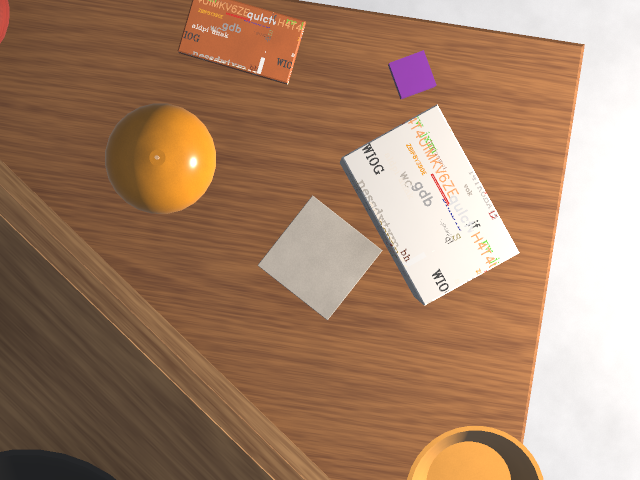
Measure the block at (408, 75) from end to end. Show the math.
Actual span ~ 2.4 cm
Endpoints: (394, 81), (429, 68)
Apparent span = sqrt((429 - 394)**2 + (81 - 68)**2) = 37 px
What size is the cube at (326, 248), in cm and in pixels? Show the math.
Actual span ~ 5.7 cm
Endpoints: (292, 292), (346, 223)
Apparent span = sqrt((346 - 292)**2 + (292 - 223)**2) = 88 px
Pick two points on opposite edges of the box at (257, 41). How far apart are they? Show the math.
Actual span ~ 7.6 cm
Endpoints: (186, 20), (296, 53)
Apparent span = sqrt((296 - 186)**2 + (53 - 20)**2) = 115 px
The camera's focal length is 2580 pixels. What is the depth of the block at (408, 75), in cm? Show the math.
Depth = focal length * actual span / apparent span = 2580 * 2.4 / 37 = 167.4 cm
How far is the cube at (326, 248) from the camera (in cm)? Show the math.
Depth = focal length * actual span / apparent span = 2580 * 5.7 / 88 = 167.1 cm
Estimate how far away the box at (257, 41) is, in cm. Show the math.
Depth = focal length * actual span / apparent span = 2580 * 7.6 / 115 = 170.5 cm
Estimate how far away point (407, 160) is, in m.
1.552
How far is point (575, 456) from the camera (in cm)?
247.3
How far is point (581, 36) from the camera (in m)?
2.469
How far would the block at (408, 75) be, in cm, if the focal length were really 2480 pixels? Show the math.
Depth = focal length * actual span / apparent span = 2480 * 2.4 / 37 = 160.9 cm
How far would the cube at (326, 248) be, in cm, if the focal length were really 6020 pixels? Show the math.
Depth = focal length * actual span / apparent span = 6020 * 5.7 / 88 = 389.9 cm
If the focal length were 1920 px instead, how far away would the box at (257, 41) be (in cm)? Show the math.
Depth = focal length * actual span / apparent span = 1920 * 7.6 / 115 = 126.9 cm
